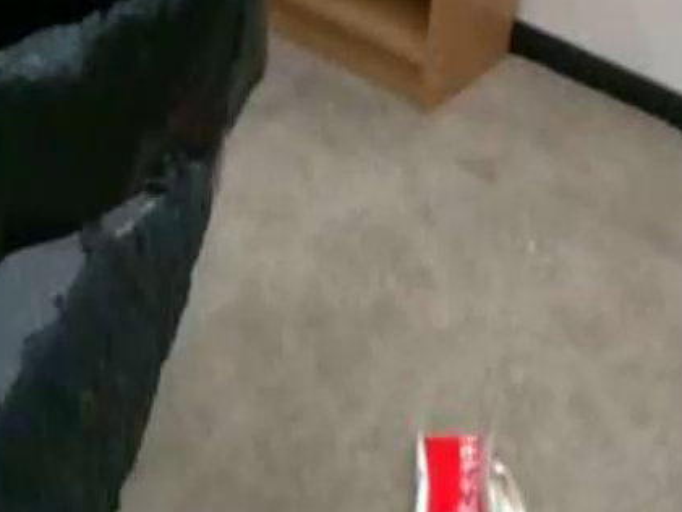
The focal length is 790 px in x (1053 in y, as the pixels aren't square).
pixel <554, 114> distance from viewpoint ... 128 cm.
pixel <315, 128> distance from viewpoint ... 114 cm.
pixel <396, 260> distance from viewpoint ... 94 cm.
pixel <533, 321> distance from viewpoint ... 88 cm.
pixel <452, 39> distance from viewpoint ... 123 cm.
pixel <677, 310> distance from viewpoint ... 92 cm.
